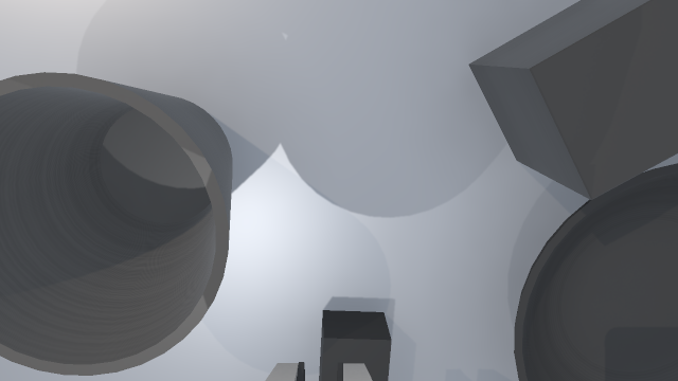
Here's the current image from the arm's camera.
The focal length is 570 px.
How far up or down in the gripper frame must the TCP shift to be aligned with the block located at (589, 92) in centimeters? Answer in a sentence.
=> In end-effector coordinates, the vertical delta from the gripper's pointing axis to the block located at (589, 92) is 5.2 cm up.
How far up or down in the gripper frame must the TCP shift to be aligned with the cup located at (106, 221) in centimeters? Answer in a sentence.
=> In end-effector coordinates, the vertical delta from the gripper's pointing axis to the cup located at (106, 221) is 0.2 cm up.
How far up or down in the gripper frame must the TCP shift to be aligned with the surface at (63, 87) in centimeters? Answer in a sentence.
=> In end-effector coordinates, the vertical delta from the gripper's pointing axis to the surface at (63, 87) is 5.8 cm up.
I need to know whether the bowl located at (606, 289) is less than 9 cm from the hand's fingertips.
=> No
